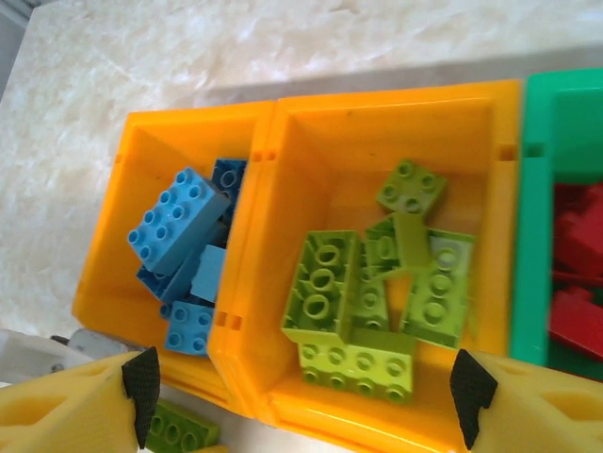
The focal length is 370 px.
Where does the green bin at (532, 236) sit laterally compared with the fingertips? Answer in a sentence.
Compared with the fingertips, the green bin at (532, 236) sits off to the side by 8.6 cm to the right.
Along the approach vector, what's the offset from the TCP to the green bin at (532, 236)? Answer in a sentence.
Projected onto the approach axis, the distance from the fingertips to the green bin at (532, 236) comes to 5.4 cm.
